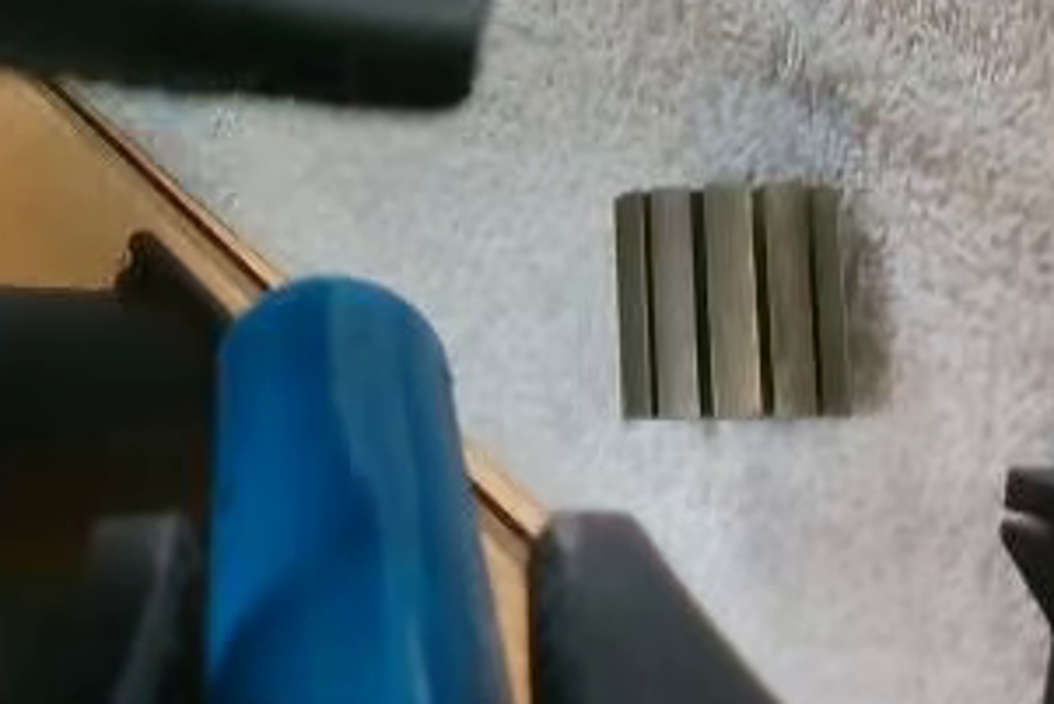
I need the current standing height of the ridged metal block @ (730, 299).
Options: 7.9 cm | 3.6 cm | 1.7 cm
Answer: 3.6 cm
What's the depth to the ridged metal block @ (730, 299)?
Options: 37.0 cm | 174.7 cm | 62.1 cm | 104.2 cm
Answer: 37.0 cm
